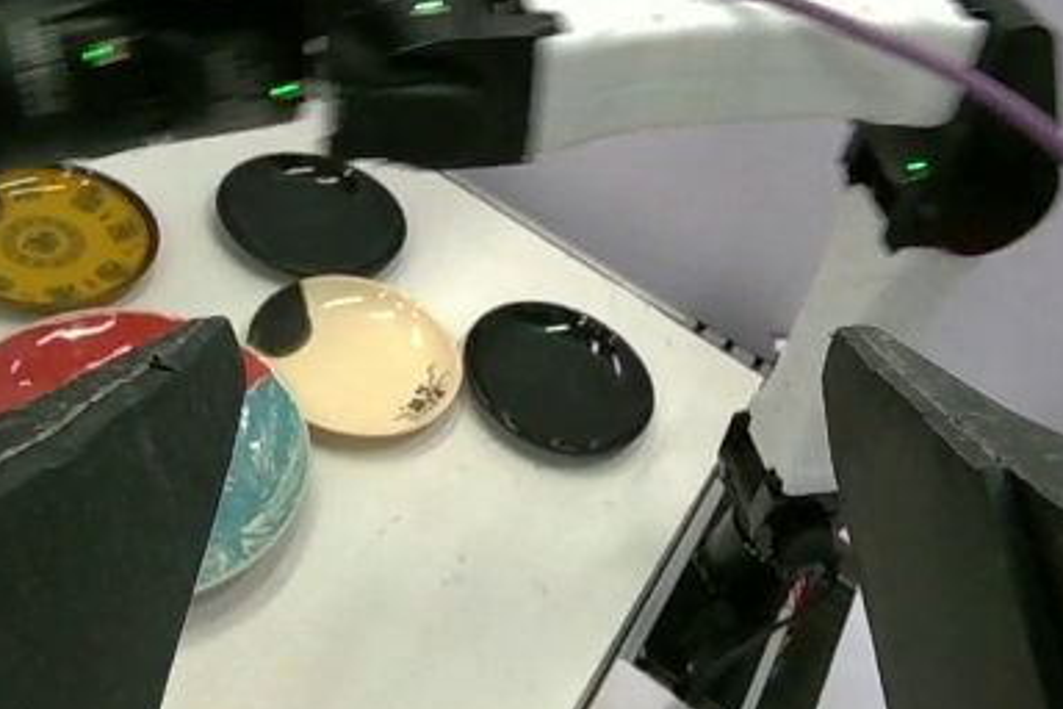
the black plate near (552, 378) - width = 15.1 centimeters
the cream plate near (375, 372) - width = 11.4 centimeters
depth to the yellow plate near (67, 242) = 77.0 centimeters
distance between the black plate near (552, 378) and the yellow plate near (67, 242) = 36.4 centimeters
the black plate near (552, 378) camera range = 82.7 centimeters
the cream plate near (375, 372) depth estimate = 77.8 centimeters
